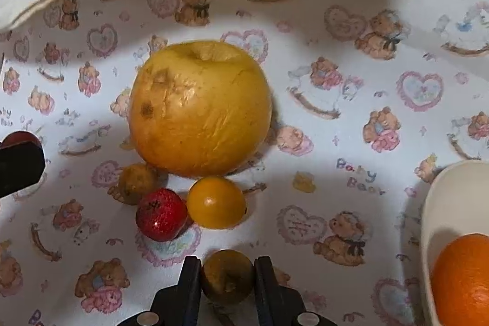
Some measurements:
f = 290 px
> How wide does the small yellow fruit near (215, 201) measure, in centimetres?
3.1 centimetres
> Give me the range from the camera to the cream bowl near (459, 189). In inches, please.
5.7 inches
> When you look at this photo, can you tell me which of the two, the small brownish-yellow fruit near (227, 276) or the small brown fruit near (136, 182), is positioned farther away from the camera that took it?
the small brown fruit
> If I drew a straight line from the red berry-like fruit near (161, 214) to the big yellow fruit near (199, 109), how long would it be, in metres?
0.055 metres
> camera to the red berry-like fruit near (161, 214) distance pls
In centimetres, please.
13.9 centimetres
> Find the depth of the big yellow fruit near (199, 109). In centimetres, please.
13.4 centimetres
